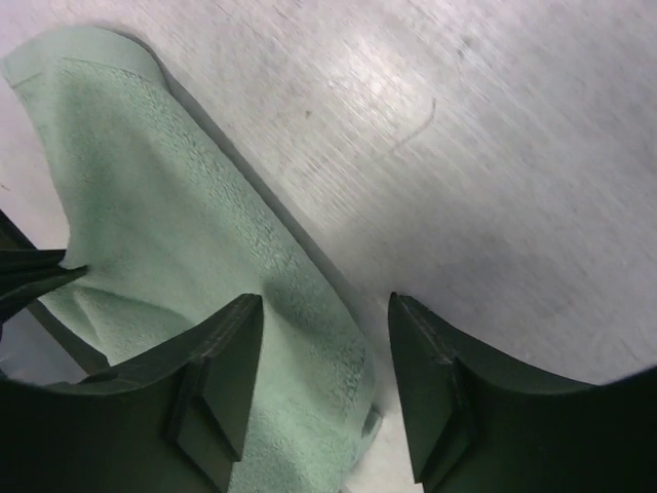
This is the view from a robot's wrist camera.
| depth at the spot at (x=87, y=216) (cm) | 21 |
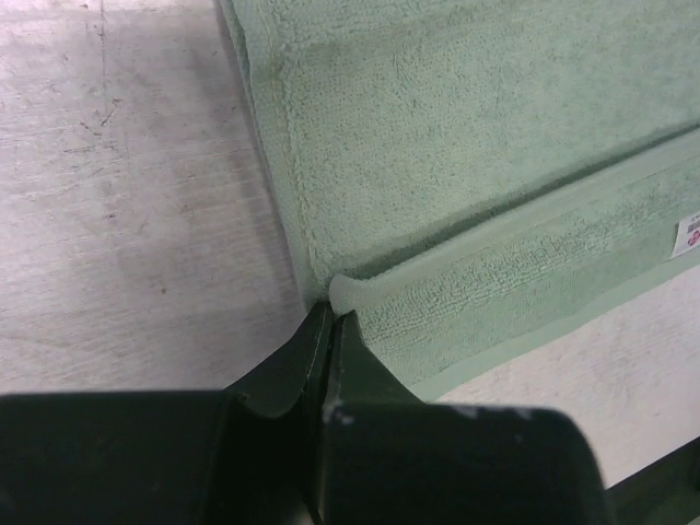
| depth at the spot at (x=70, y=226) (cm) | 11 |
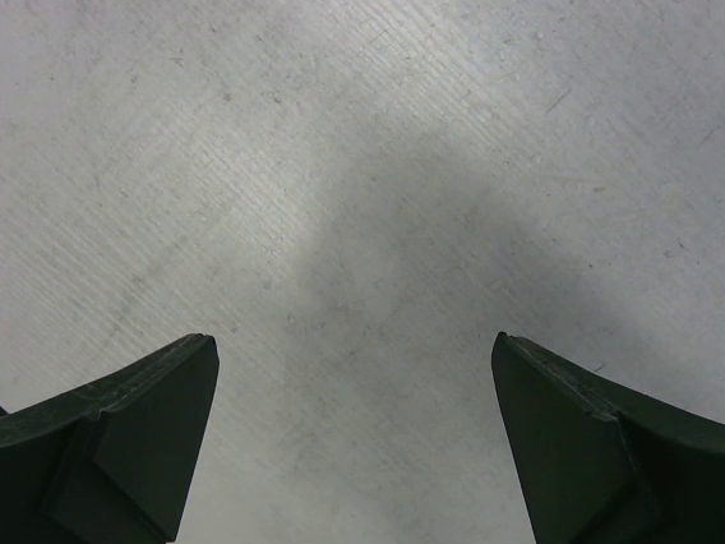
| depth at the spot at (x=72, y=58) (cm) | 20 |
